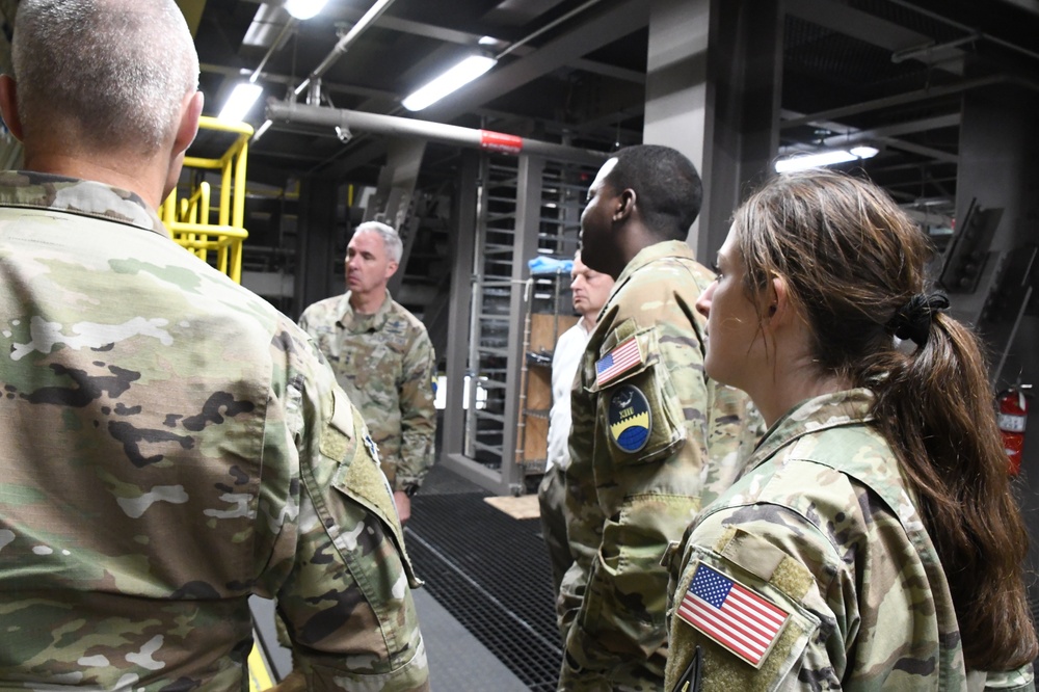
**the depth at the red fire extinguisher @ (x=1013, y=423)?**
About 4.56 m.

